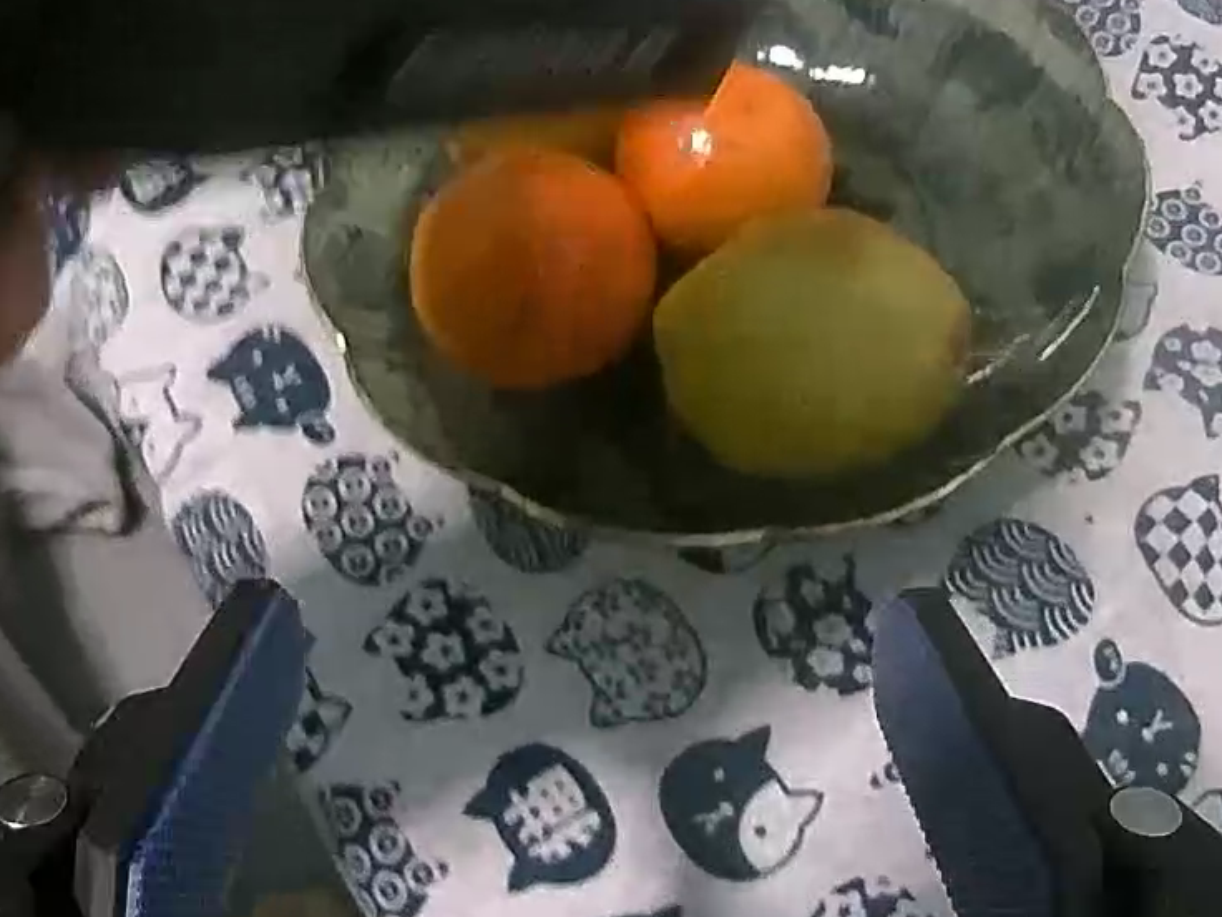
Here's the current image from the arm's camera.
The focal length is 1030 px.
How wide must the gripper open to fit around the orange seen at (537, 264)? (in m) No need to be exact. 0.07
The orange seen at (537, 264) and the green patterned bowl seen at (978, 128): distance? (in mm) 171
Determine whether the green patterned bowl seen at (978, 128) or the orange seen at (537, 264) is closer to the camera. orange
